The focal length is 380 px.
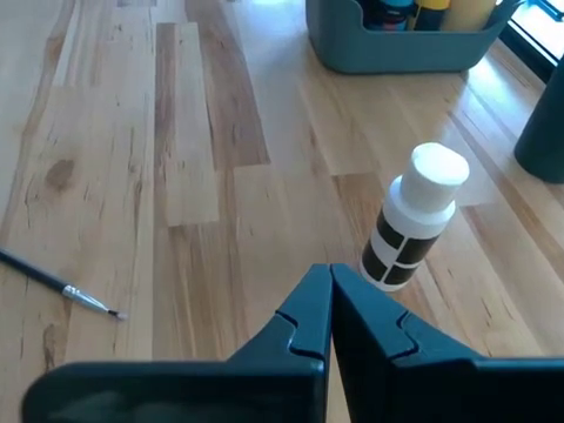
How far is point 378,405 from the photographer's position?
6.3 cm

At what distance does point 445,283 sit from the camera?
9.62 inches

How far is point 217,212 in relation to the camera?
0.885ft

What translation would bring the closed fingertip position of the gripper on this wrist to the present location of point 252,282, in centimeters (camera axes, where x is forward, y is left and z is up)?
(12.9, 3.4, -2.6)

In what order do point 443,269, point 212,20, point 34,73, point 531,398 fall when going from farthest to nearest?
point 212,20 > point 34,73 > point 443,269 > point 531,398

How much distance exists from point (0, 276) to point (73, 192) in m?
0.070

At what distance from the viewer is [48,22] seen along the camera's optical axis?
1.339 feet

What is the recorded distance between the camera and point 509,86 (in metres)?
0.394

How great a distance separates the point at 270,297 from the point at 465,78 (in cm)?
32.8

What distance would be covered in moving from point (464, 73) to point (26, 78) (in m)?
0.432

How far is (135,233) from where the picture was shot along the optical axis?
0.835 ft

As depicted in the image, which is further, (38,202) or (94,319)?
(38,202)

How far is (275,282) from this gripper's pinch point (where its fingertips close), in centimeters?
13.4

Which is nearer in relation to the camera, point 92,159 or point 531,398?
point 531,398

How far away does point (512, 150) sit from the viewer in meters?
0.330

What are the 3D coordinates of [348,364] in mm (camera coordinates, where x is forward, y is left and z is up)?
(82, -15, -33)

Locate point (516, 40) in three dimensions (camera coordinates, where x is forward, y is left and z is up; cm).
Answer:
(43.6, -27.8, 20.3)

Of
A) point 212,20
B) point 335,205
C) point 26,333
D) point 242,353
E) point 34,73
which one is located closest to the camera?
point 242,353

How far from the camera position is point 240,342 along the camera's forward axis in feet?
0.704

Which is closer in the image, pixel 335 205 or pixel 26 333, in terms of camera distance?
pixel 26 333

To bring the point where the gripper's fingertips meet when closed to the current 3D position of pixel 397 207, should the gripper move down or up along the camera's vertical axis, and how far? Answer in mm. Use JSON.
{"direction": "up", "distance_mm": 20}

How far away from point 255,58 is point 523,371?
403 mm

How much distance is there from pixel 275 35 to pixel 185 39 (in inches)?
3.86

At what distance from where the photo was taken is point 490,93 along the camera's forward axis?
1.260 ft

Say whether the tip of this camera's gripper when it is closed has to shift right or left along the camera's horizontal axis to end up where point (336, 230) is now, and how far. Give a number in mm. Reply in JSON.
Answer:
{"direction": "right", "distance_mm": 23}

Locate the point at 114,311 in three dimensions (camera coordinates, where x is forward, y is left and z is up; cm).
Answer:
(22.0, 9.5, -5.7)

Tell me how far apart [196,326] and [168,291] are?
0.028 m
